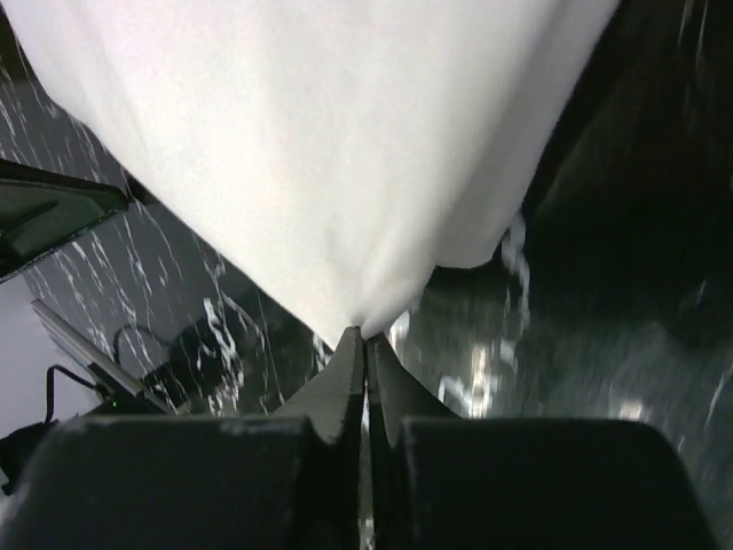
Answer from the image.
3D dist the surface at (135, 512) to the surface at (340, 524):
0.041 m
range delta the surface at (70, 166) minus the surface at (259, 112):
0.170 m
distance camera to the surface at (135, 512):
0.030 m
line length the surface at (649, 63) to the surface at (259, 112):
0.118 m
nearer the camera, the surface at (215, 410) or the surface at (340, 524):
the surface at (340, 524)
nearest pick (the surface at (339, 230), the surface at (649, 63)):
the surface at (649, 63)
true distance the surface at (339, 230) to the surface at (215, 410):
0.285 m
